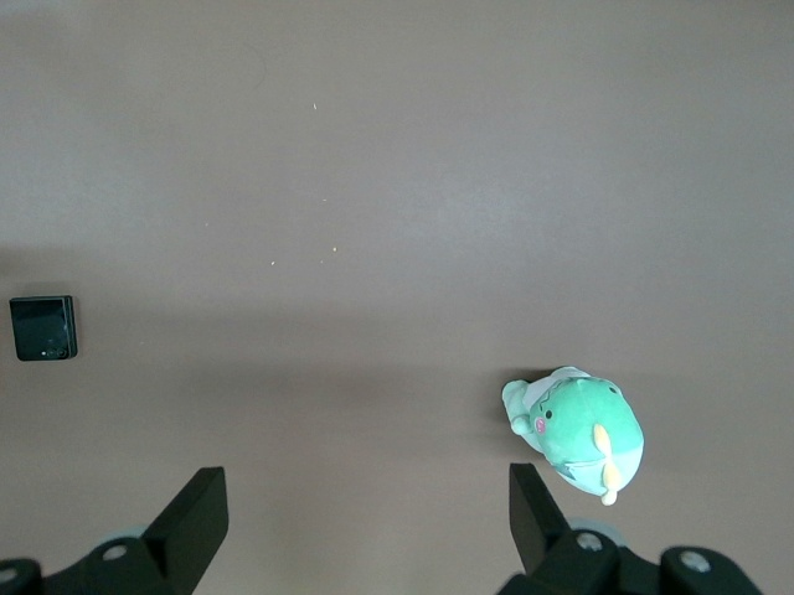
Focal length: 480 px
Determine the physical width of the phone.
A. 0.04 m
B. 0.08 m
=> B
